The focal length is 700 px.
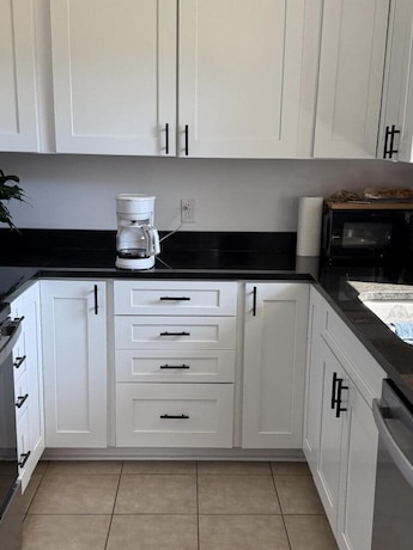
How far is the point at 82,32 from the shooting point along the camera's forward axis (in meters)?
3.08

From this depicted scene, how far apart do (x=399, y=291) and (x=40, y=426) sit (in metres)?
1.60

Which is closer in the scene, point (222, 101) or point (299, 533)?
point (299, 533)

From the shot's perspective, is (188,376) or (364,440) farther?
(188,376)

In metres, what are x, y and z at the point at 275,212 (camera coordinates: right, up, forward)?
(0.35, 0.31, 3.56)

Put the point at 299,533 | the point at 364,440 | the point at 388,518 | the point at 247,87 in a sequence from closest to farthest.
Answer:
the point at 388,518
the point at 364,440
the point at 299,533
the point at 247,87

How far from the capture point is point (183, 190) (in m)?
3.54

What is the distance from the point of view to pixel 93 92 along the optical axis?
10.2 ft

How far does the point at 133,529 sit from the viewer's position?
2641 millimetres

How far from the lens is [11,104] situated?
3149 millimetres

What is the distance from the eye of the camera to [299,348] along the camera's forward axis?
120 inches

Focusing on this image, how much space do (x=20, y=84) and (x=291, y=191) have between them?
136cm

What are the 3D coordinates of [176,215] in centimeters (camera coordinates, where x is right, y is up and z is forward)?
(-15, 29, 356)

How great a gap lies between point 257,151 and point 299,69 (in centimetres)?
38

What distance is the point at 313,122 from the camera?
124 inches

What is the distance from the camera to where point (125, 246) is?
313cm

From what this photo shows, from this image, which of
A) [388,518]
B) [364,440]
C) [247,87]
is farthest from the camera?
[247,87]

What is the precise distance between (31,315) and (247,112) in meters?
1.28

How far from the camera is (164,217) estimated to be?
3.56 metres

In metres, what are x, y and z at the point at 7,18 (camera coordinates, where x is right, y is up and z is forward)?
(-0.84, 1.08, 3.08)

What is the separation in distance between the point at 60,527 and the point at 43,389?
64 centimetres

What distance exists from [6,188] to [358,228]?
5.14ft
